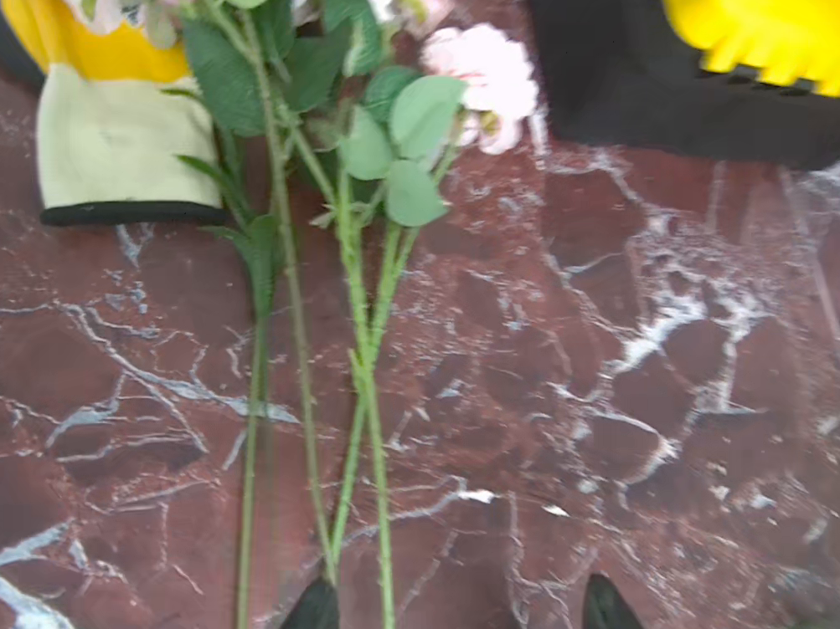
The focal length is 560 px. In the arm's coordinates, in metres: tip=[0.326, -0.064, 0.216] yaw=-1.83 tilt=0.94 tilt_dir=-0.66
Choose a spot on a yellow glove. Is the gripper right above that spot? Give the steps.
Yellow glove: at (116, 130)
Spot straight below the gripper: (251, 545)
Gap right in the image ≈ -0.088 m
Gap up in the image ≈ 0.172 m
Image right, in the arm's axes = (cos(yaw), sin(yaw)) = (cos(-1.83), sin(-1.83)) = (-0.256, -0.967)
Image up, in the arm's axes = (-sin(yaw), cos(yaw)) = (0.967, -0.256)
Move = gap right × image right + gap up × image up = -0.088 × (-0.256, -0.967) + 0.172 × (0.967, -0.256) = (0.189, 0.041) m
New position = tip + move = (0.326, -0.064) + (0.189, 0.041) = (0.515, -0.023) m
Distance to move = √(0.189² + 0.041²) = 0.193 m
Lined up (within 0.02 m)? 0.193 ≥ 0.02, so no
